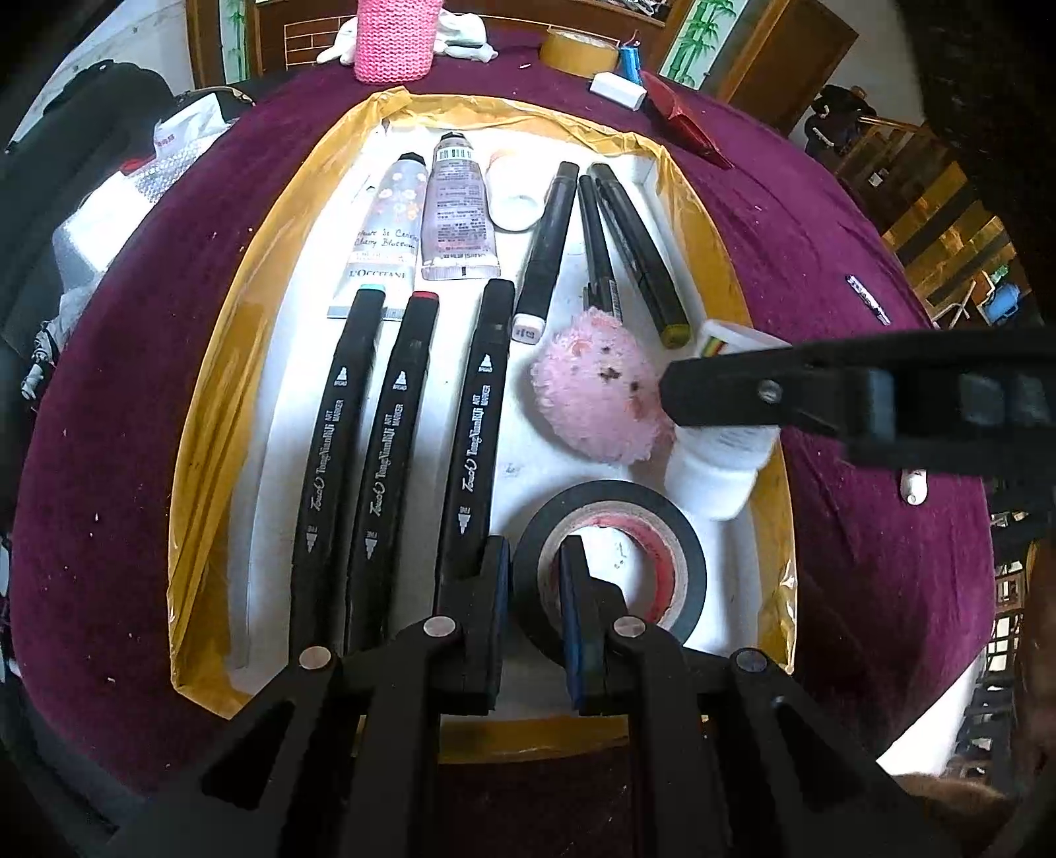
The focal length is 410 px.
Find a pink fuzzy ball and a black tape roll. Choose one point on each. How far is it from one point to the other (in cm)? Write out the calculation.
Pink fuzzy ball: at (595, 385), depth ≈ 12.8 cm
Black tape roll: at (628, 507), depth ≈ 12.5 cm
Difference in the image plane ≈ 4.0 cm
Depth difference = 12.8 - 12.5 = 0.3 cm
Distance = √(difference in the image plane² + depth difference²) = √(4.0² + 0.3²) = 4.0 cm
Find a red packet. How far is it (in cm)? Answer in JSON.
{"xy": [691, 141], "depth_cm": 29.4}
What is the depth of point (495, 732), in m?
0.080
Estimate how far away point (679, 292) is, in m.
0.191
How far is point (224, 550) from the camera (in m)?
0.096
